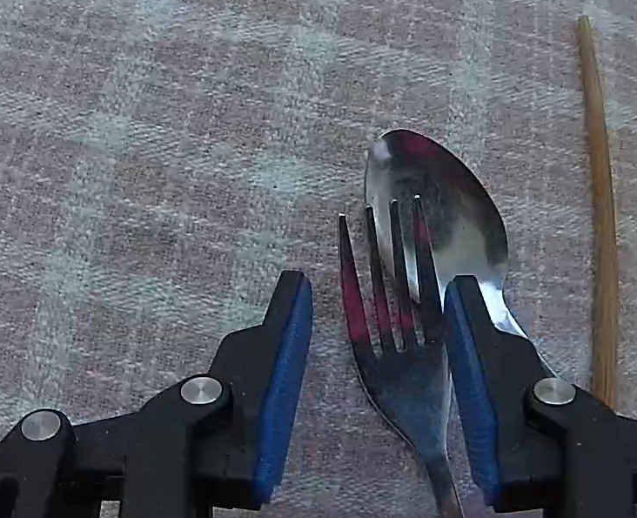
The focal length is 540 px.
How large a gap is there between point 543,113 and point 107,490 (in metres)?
0.151

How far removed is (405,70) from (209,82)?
56mm

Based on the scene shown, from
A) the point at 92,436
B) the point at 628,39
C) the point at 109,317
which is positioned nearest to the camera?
the point at 92,436

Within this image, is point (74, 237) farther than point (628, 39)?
No

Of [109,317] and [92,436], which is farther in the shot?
[109,317]

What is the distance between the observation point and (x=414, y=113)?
0.144m

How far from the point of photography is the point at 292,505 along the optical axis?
12.6cm

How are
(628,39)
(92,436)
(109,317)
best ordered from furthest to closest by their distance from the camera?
1. (628,39)
2. (109,317)
3. (92,436)

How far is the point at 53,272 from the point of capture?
0.127 metres

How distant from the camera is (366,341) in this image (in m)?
0.130

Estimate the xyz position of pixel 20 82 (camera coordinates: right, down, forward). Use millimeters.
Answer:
(-88, -46, 132)

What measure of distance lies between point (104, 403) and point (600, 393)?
0.432 feet

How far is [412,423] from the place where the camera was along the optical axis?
12.8 centimetres

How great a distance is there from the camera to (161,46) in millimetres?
138

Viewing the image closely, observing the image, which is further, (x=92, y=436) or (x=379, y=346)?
(x=379, y=346)

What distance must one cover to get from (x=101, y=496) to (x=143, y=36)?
119mm

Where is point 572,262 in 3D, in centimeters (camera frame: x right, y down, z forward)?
(7.3, 0.3, 14.4)

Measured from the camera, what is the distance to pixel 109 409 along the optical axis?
0.124 metres

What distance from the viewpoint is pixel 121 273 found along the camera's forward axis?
12.9 centimetres

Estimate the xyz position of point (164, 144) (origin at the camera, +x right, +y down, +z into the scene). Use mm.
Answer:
(-41, -29, 135)

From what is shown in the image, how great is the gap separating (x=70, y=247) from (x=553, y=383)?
114 mm

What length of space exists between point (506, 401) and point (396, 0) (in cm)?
12.3

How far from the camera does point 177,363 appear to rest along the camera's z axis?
128 millimetres
